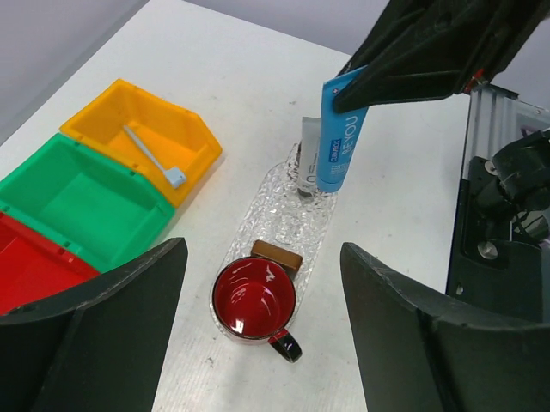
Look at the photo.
range to point <103, 390> (centimetres): 8.1
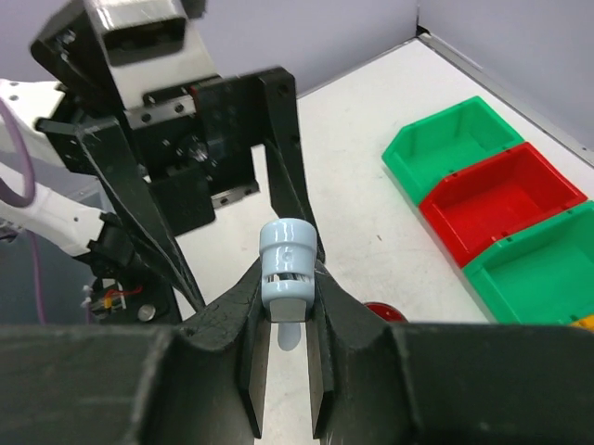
range to point <437, 312> (centimetres): 51.6
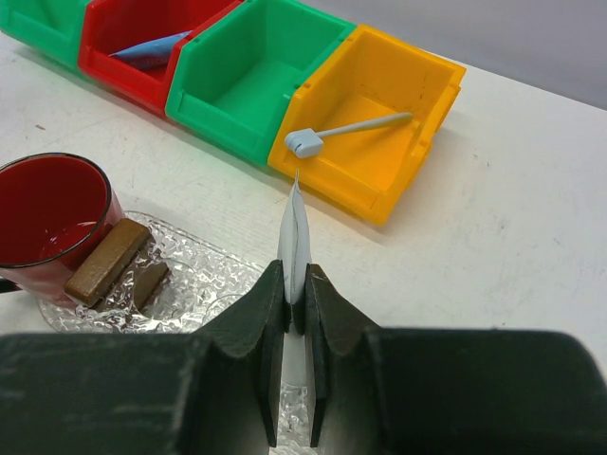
range to point <260, 183> (centimetres): 36.9
